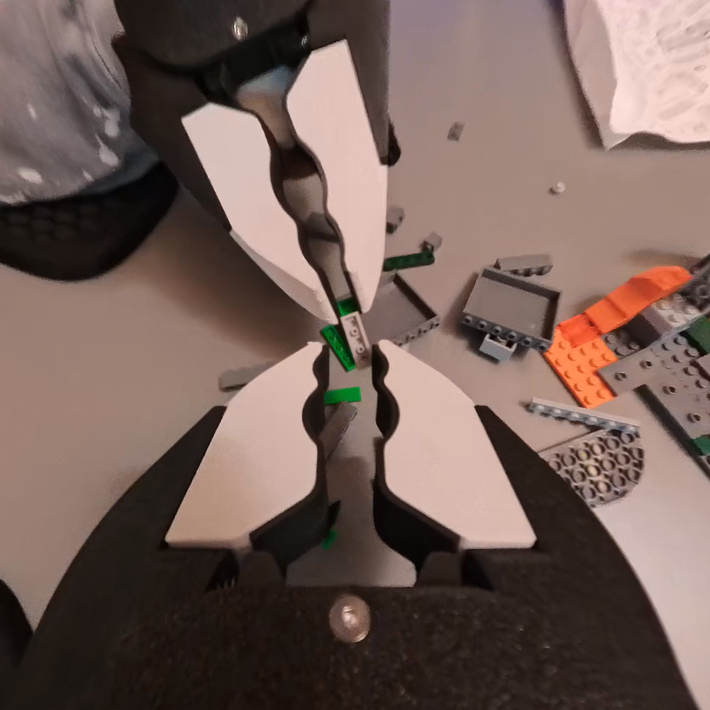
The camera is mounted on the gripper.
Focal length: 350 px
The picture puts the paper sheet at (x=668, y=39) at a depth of 12.3 in.
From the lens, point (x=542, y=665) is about 1.7 in away.
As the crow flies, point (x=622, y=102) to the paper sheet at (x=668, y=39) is 5.0 in.
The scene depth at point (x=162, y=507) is 2.6 in.
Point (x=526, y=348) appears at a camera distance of 8.1 in.
